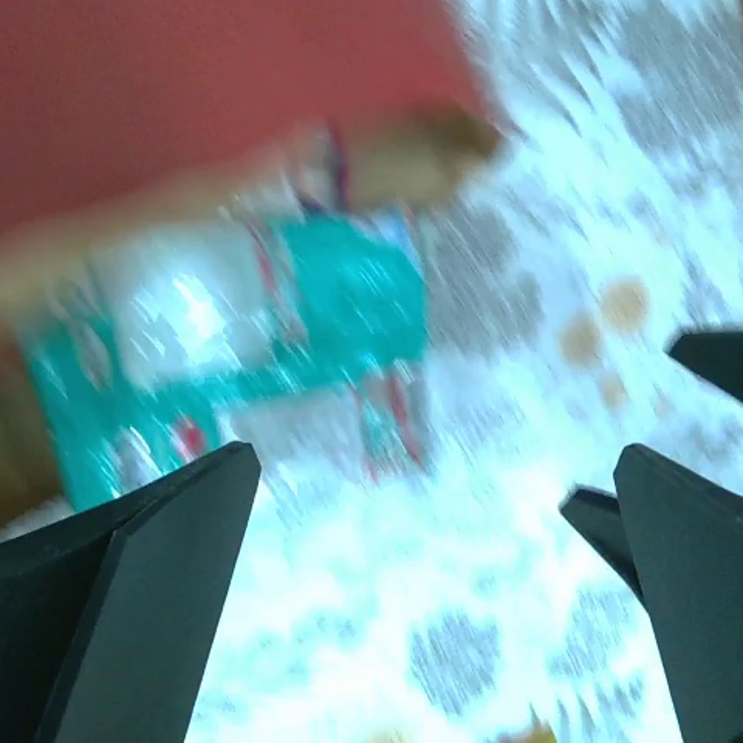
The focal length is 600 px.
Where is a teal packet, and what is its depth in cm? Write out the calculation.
Location: (183, 332)
Edge pixels: (34, 381), (424, 334)
Size in the image = sqrt((424 - 34)^2 + (381 - 334)^2) = 393 px
True size ≈ 15.9 cm
Distance = focal length * true size / size in the image = 600 * 15.9 / 393 = 24.3 cm
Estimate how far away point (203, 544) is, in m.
0.12
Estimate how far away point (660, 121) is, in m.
0.38
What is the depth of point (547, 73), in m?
0.35
